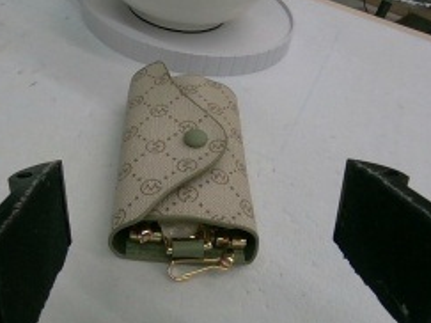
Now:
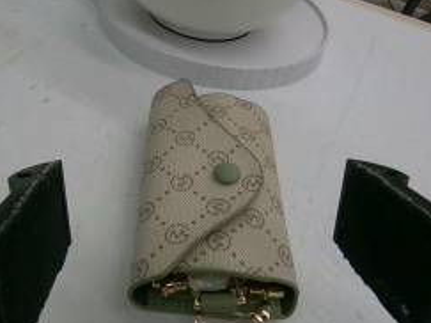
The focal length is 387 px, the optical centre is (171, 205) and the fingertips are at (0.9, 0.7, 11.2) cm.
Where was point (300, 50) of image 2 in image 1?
[267, 41]
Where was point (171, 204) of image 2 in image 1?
[146, 164]
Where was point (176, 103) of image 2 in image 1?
[152, 82]
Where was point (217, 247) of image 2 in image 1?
[186, 199]
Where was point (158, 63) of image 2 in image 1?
[137, 51]
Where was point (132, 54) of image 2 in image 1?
[112, 43]
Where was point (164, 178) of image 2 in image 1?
[140, 143]
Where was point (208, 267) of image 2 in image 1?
[178, 215]
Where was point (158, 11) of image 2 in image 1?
[137, 4]
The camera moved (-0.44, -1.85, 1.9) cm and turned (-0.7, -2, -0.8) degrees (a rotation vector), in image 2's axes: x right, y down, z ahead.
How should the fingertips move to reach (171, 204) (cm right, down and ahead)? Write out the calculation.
Same point in image 1: (146, 164)
Lens distortion: small
Corrected for the turn = (146, 164) rotated by (0.7, 2, 0.8) degrees = (160, 159)
Shift in y = 159 - 204 = -45 px
Pixels from centre = 159 - 205 = -46 px
Depth = (focal length * move down - pixels from centre * move ahead) / shift = (387 * (-1.85) - (-46) * 1.9) / (-45) = (-715.95 - (-87.4)) / (-45) = -628.55 / (-45) = 14.0 cm
Right of the camera = (x - centre x) * depth / focal length = (171 - 171) * 14.0 / 387 = 0.0 cm
Down from the camera = (y - centre y) * depth / focal length = (204 - 205) * 14.0 / 387 = 0.0 cm
Offset = (right, down, depth) - fingertips = (0.0, 0.0, 14.0) - (0.9, 0.7, 11.2) = (-0.9, -0.7, 2.8) cm
Would closing now pinch that exact spot? no
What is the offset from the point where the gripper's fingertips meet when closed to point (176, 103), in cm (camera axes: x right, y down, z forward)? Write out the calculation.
Same point in image 1: (152, 82)
Lens distortion: small
Corrected for the turn = (152, 82) rotated by (0.7, 2, 0.8) degrees = (167, 77)
Shift in y = 77 - 103 = -26 px
Pixels from centre = 77 - 205 = -128 px
Depth = (focal length * move down - pixels from centre * move ahead) / shift = (387 * (-1.85) - (-128) * 1.9) / (-26) = (-715.95 - (-243.2)) / (-26) = -472.75 / (-26) = 18.2 cm
Right of the camera = (x - centre x) * depth / focal length = (176 - 171) * 18.2 / 387 = 0.2 cm
Down from the camera = (y - centre y) * depth / focal length = (103 - 205) * 18.2 / 387 = -4.8 cm
Offset = (right, down, depth) - fingertips = (0.2, -4.8, 18.2) - (0.9, 0.7, 11.2) = (-0.7, -5.5, 7.0) cm
Would closing now pinch that exact spot? no
